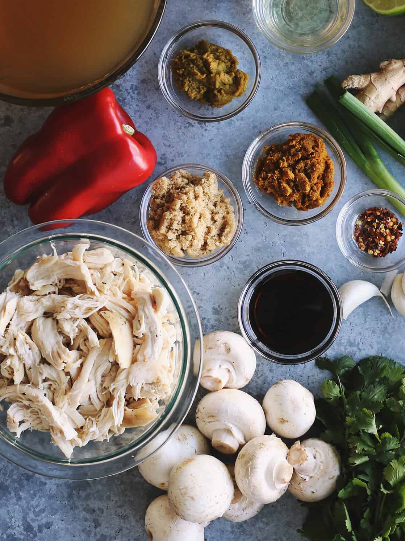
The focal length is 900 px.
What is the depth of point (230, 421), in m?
0.70
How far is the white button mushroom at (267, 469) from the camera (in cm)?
68.9
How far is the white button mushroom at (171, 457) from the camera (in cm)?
70.1
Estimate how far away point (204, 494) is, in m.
0.68
